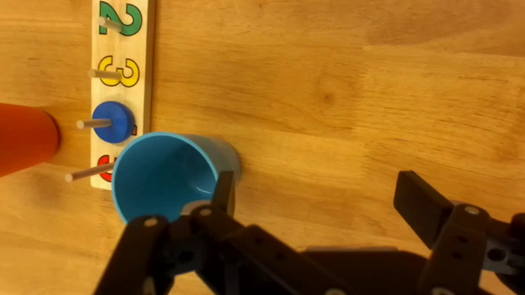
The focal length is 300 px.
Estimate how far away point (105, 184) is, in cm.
28.8
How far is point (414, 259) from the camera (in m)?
0.092
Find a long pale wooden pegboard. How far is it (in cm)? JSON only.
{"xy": [122, 94], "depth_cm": 27.0}
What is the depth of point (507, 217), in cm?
23.2
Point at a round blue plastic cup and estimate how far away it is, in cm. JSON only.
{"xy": [163, 174], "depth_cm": 24.9}
